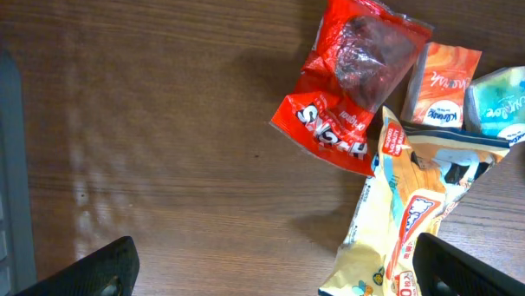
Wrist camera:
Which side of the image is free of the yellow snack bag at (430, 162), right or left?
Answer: Left.
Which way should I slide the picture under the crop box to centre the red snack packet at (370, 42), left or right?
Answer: Left.
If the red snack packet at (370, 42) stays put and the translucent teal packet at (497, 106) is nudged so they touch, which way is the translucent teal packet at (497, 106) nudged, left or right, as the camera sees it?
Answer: Left.
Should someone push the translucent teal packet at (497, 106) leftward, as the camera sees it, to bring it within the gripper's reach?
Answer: Yes.
